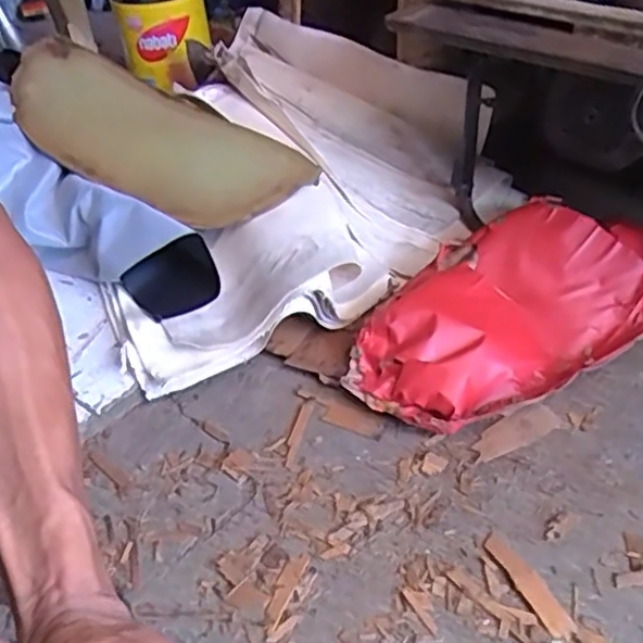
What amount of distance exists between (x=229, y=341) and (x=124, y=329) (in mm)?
123

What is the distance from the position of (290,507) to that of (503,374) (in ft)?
0.75

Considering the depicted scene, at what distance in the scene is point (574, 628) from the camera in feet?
1.54

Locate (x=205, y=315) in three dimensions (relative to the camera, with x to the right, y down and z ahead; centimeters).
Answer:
(-11.4, -0.6, 69.6)

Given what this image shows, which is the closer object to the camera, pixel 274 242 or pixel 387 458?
pixel 387 458

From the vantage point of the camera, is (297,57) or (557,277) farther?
(297,57)

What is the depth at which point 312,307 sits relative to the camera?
26.39 inches

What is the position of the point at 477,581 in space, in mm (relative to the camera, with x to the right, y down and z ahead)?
(112, 187, 499)

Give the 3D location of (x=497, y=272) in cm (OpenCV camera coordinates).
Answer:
(18.1, -5.0, 71.5)

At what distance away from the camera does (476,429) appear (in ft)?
1.99

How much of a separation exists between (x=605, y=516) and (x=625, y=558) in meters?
0.04

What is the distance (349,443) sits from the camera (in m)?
0.61

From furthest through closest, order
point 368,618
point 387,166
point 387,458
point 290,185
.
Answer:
1. point 387,166
2. point 290,185
3. point 387,458
4. point 368,618

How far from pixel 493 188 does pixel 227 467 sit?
493 mm

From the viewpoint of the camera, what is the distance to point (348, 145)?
2.972 feet

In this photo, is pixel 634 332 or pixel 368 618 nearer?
pixel 368 618

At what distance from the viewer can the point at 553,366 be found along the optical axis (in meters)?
0.65

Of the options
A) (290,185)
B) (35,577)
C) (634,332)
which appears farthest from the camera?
(290,185)

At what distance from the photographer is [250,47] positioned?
1035 millimetres

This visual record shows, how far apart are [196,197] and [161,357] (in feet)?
0.60

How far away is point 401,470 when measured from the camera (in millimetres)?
584

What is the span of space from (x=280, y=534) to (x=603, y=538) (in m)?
0.24

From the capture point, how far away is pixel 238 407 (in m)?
0.65
